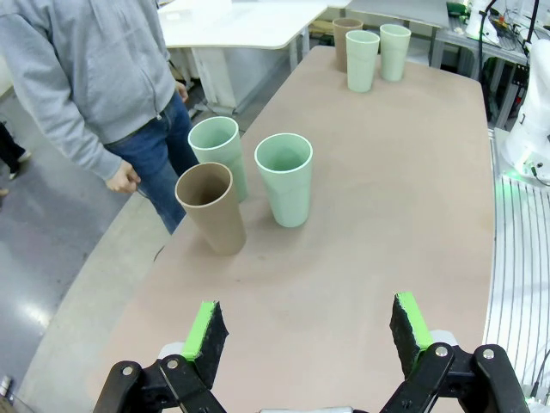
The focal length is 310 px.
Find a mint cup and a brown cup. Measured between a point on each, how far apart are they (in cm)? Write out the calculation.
Mint cup: at (284, 157), depth ≈ 51.8 cm
Brown cup: at (204, 189), depth ≈ 49.1 cm
Offset across the image ≈ 14.0 cm
Depth offset = 51.8 − 49.1 = 2.7 cm
Total distance = √(offset across the image² + depth offset²) = √(14.0² + 2.7²) = 14.3 cm
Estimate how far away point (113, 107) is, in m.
0.692
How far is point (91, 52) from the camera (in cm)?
56.3
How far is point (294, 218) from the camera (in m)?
0.551
